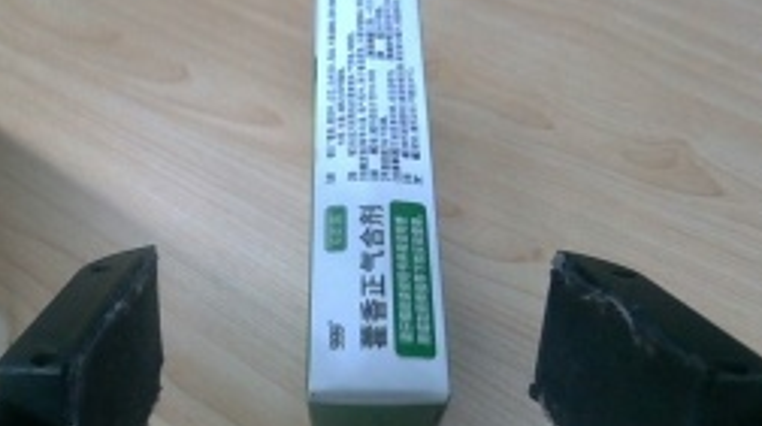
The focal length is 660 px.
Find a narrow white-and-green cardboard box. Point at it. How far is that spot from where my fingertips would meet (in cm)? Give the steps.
Where the fingertips would meet: pixel (338, 303), depth ≈ 11.2 cm
Narrow white-and-green cardboard box: pixel (376, 206), depth ≈ 14.4 cm
Ahead = object depth − fingertip depth = 14.4 − 11.2 = 3.2 cm
Right of the fingertips ≈ 1.1 cm
Down from the fingertips ≈ -1.9 cm
Straight-line distance = √(ahead² + right² + down²) = √(3.2² + 1.1² + (-1.9)²) = 3.9 cm
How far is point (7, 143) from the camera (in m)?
0.277
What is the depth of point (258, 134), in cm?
27.3
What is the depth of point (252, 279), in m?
0.242
